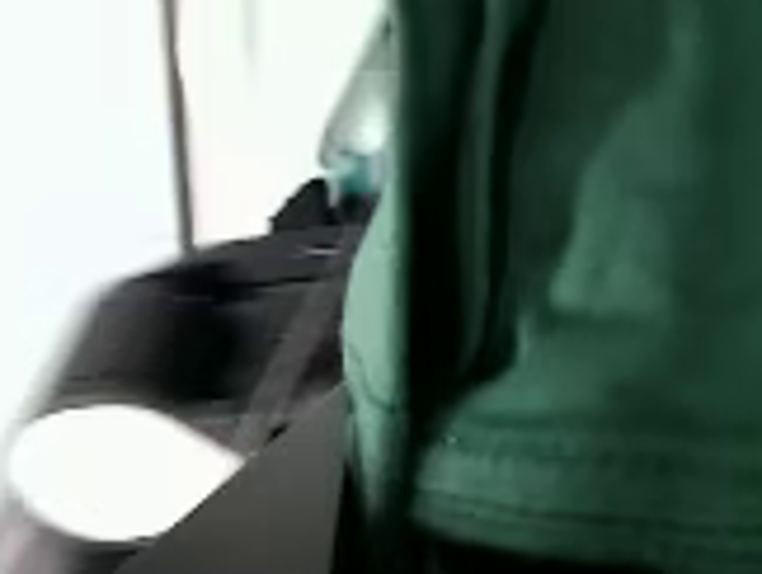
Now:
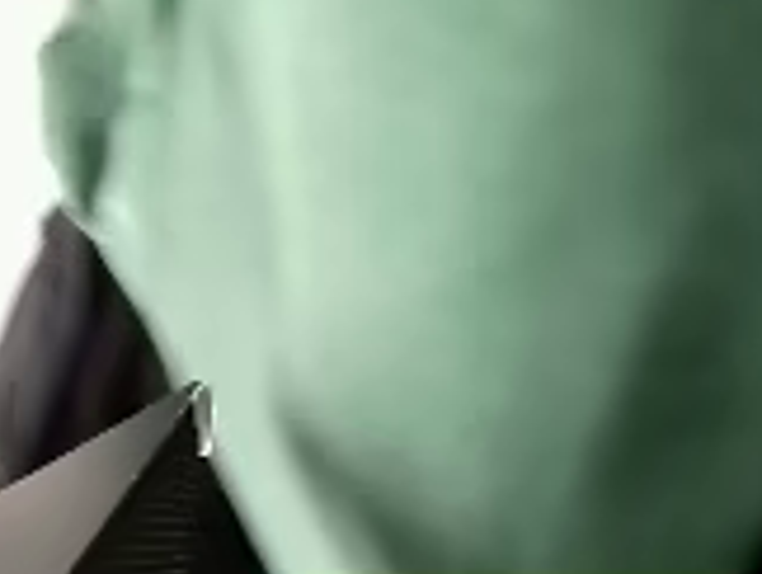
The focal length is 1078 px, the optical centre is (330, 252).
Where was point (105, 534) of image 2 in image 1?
on the gripper
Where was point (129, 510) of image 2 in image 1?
on the gripper
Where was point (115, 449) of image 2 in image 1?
on the gripper
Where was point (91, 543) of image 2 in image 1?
on the gripper
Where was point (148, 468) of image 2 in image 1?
on the gripper
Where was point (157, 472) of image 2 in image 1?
on the gripper
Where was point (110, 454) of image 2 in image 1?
on the gripper
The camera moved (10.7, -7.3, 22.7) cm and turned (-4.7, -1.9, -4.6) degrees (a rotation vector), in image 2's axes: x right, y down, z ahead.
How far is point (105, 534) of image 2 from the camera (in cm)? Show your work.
Match in image 1: it moves with the camera, so can't triangulate
Depth: about 12.5 cm
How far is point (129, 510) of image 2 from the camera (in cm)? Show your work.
Match in image 1: it moves with the camera, so can't triangulate
Depth: about 13.2 cm
